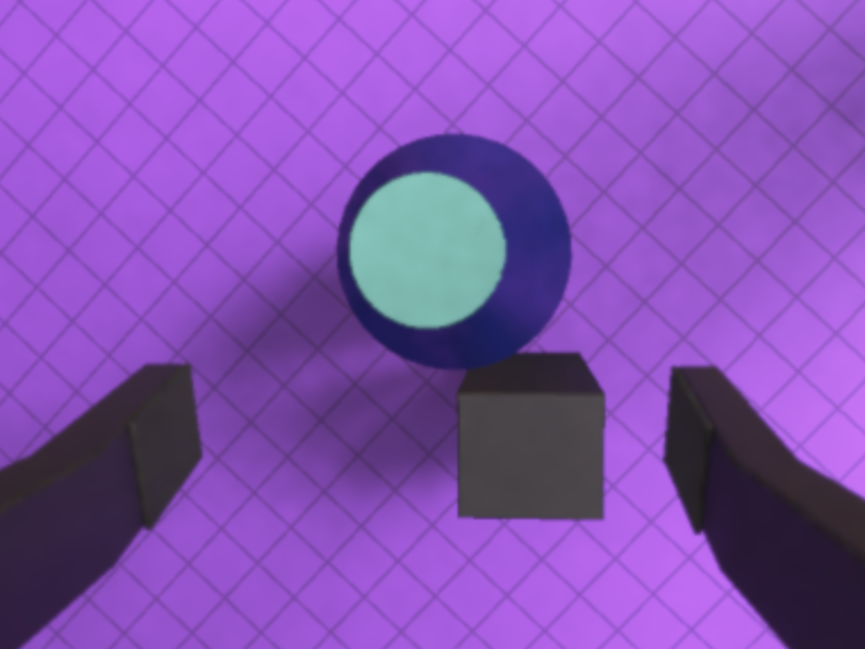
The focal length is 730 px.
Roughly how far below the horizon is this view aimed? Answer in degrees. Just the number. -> 81
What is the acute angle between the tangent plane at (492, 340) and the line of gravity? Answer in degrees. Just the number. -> 28
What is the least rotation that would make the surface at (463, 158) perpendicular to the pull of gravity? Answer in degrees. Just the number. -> 62
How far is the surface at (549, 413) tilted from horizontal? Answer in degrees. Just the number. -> 0
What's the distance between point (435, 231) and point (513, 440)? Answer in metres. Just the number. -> 0.104
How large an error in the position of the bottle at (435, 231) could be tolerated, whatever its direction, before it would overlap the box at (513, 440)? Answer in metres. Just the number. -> 0.011
